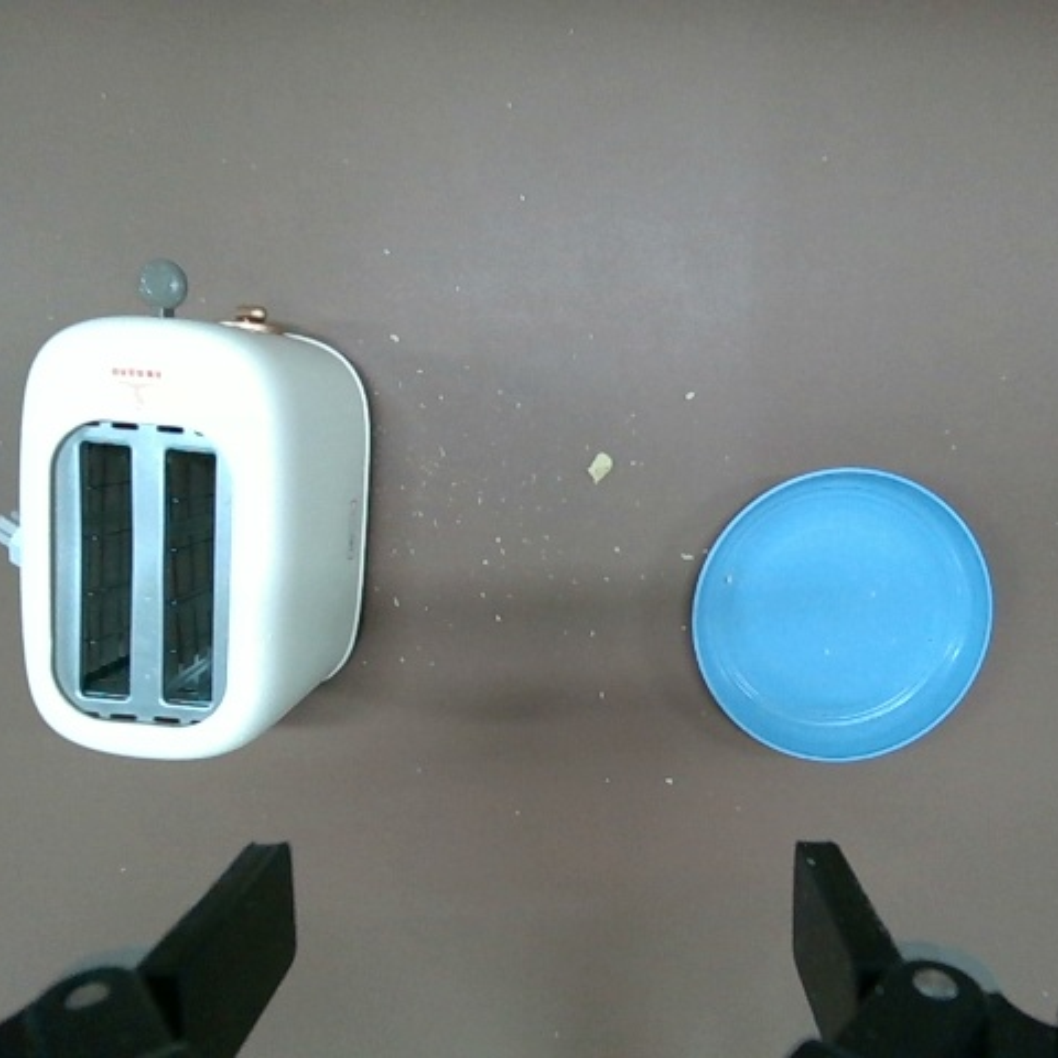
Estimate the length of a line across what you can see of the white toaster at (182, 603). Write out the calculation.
Real size: about 21.4 cm
Edge pixels: (182, 320), (182, 757)
Size in pixels = 757 - 320 = 437 px
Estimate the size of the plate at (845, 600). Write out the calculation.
Real size: about 19.7 cm
Edge pixels: (735, 722), (949, 508)
Size in pixels = sqrt((949 - 735)^2 + (722 - 508)^2) = 303 px
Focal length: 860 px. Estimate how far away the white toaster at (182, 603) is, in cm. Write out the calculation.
Distance = focal length * real size / size in pixels = 860 * 21.4 / 437 = 42.1 cm
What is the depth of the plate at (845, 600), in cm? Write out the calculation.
Distance = focal length * real size / size in pixels = 860 * 19.7 / 303 = 55.9 cm
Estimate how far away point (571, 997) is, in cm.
62.5
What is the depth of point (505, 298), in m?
0.549
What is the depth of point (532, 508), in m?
0.570
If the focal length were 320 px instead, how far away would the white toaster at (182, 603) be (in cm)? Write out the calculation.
Distance = focal length * real size / size in pixels = 320 * 21.4 / 437 = 15.7 cm
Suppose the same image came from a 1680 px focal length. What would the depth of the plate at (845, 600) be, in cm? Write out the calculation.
Distance = focal length * real size / size in pixels = 1680 * 19.7 / 303 = 109.2 cm
